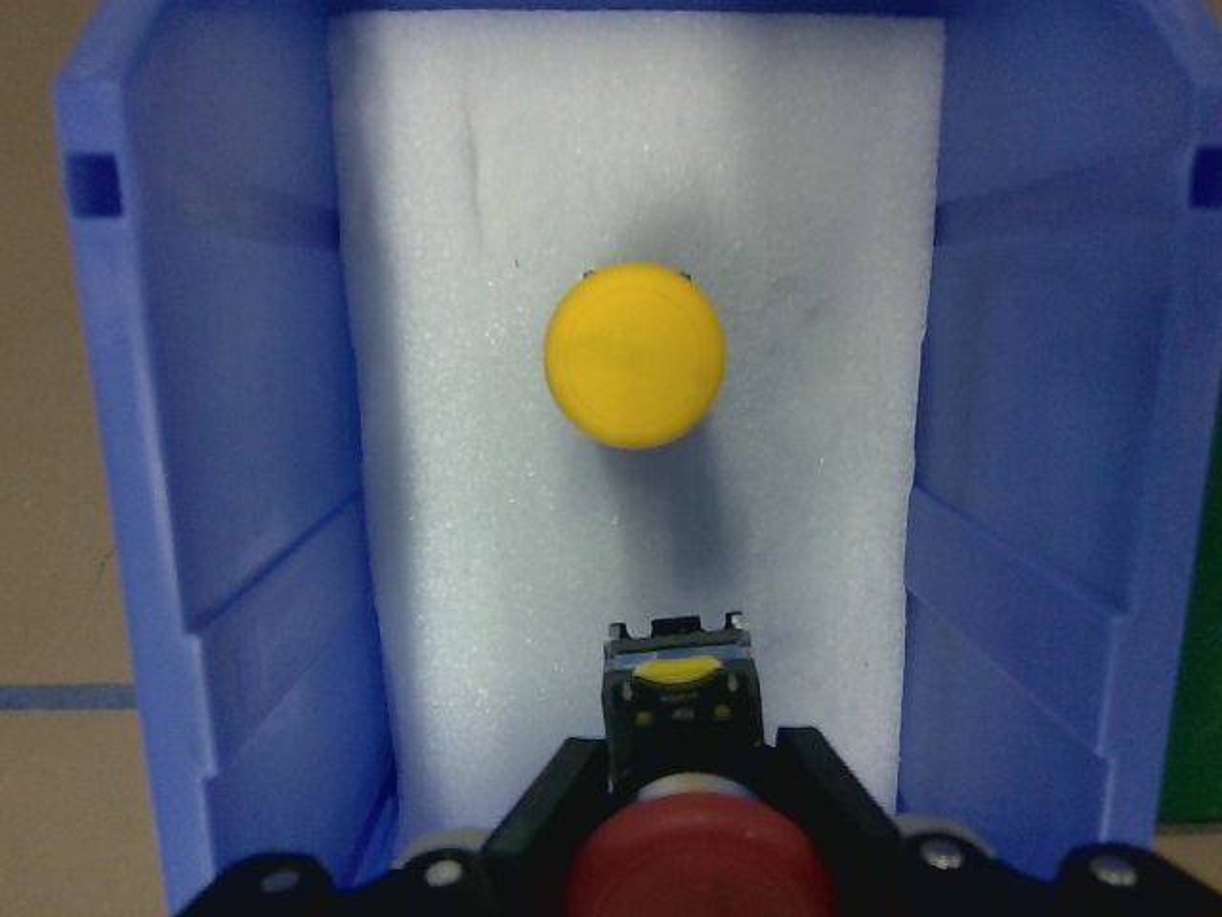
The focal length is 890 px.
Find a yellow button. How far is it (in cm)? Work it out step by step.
Location: (634, 352)
Edges: (634, 264), (634, 447)
Span in the image = 447 - 264 = 183 px
Real span ≈ 3.8 cm
Depth = focal length * real span / span in the image = 890 * 3.8 / 183 = 18.5 cm
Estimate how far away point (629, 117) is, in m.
0.250
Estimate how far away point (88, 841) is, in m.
0.322
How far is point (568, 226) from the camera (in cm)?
25.5
